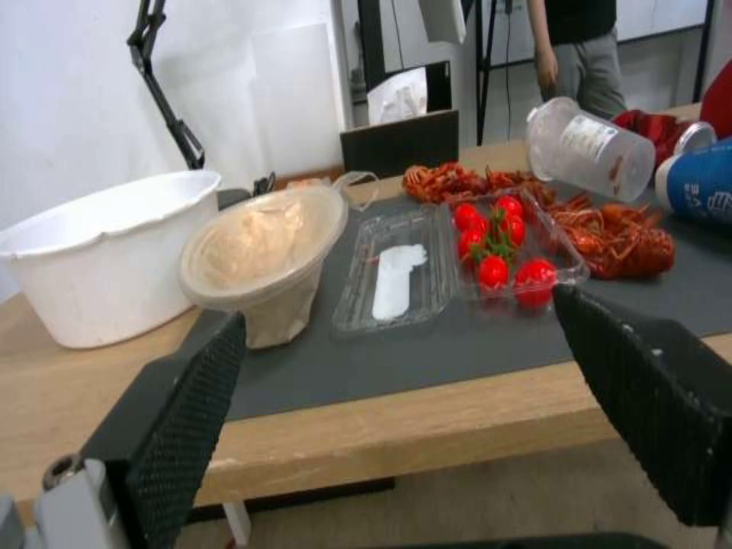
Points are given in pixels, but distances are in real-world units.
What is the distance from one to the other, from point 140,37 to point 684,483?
0.83 m

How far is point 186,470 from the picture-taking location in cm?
8.6

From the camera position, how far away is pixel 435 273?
36.0cm

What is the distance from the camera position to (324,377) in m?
0.29

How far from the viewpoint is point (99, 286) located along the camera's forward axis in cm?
35.7

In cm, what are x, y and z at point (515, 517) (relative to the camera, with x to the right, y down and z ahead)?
(41.8, 50.0, 103.1)

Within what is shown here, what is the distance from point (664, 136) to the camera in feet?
1.56

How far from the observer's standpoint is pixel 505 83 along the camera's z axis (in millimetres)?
2546

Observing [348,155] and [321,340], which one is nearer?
[321,340]

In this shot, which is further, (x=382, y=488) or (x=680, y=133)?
(x=382, y=488)

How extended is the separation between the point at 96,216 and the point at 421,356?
0.47 metres

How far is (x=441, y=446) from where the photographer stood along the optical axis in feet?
0.76

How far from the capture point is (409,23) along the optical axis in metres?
2.53

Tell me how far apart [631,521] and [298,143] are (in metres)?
1.11

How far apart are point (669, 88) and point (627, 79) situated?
32.4 cm

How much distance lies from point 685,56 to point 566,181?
2998 millimetres

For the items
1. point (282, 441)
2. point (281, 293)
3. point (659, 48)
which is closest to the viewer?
point (282, 441)

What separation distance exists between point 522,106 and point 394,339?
270.1cm

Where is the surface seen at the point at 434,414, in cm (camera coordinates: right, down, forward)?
(4.4, 6.6, 24.1)

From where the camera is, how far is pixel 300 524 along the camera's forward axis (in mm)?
1115

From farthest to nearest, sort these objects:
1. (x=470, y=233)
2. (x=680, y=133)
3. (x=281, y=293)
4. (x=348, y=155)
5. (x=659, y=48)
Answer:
(x=659, y=48) > (x=348, y=155) > (x=680, y=133) > (x=470, y=233) > (x=281, y=293)

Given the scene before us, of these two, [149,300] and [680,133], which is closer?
[149,300]

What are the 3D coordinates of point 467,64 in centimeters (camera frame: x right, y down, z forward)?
(68.1, -108.5, 249.7)
